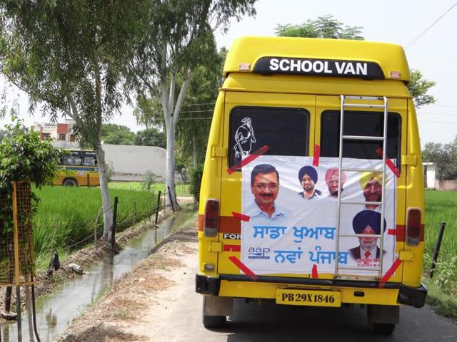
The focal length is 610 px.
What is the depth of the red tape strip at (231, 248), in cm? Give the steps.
Opposite edges: (223, 247), (240, 248)
Real size ~ 17.9 cm
Apparent size = sqrt((240 - 223)**2 + (248 - 247)**2) = 17 px
Depth = focal length * real size / apparent size = 610 * 17.9 / 17 = 642.3 cm
